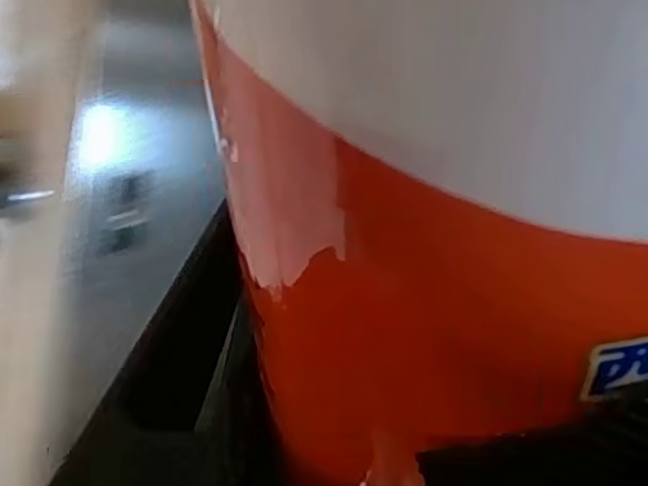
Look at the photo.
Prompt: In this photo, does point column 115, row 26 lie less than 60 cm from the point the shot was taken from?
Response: Yes.

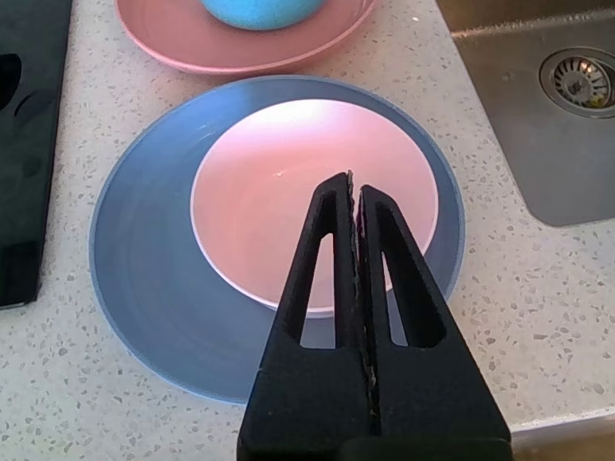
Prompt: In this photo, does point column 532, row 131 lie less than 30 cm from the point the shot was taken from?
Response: No.

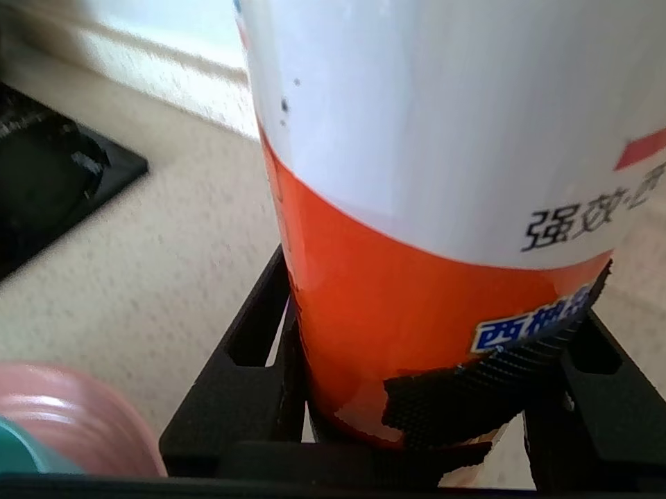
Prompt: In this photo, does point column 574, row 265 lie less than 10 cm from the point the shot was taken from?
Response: Yes.

